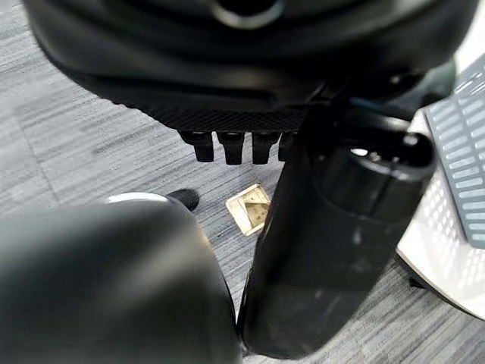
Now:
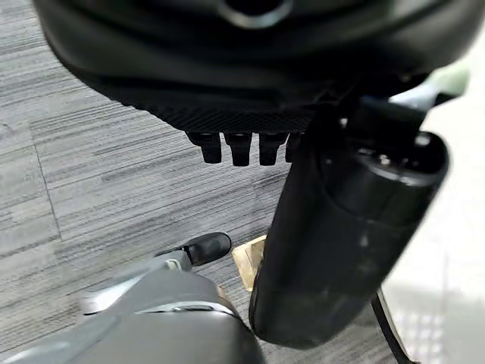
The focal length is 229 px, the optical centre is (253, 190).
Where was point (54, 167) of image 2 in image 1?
[43, 147]
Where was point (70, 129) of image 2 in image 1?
[53, 109]
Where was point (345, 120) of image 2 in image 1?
on the gripper
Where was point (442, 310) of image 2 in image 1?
hidden
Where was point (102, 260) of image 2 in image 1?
hidden
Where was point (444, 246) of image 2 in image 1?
hidden
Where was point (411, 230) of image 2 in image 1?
on the gripper
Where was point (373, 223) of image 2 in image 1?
on the gripper
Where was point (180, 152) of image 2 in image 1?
hidden
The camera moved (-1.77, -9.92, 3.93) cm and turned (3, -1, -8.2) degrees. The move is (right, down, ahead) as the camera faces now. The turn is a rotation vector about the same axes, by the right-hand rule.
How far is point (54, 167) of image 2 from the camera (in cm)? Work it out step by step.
Same point in image 1: (43, 147)
Lens distortion: small
Without the rotation = (43, 147) rotated by (-3, 1, 8.2) degrees = (60, 131)
Parallax in y = 131 - 167 = -36 px
Pixels from centre = 131 - 190 = -59 px
Depth = (focal length * move down - pixels from centre * move ahead) / parallax = (229 * (-9.92) - (-59) * 3.93) / (-36) = (-2271.68 - (-231.87)) / (-36) = -2039.81 / (-36) = 56.7 cm
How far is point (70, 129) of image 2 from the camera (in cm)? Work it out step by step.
Same point in image 1: (53, 109)
Lens distortion: small
Without the rotation = (53, 109) rotated by (-3, 1, 8.2) degrees = (76, 97)
Parallax in y = 97 - 129 = -32 px
Pixels from centre = 97 - 190 = -93 px
Depth = (focal length * move down - pixels from centre * move ahead) / parallax = (229 * (-9.92) - (-93) * 3.93) / (-32) = (-2271.68 - (-365.49)) / (-32) = -1906.19 / (-32) = 59.6 cm
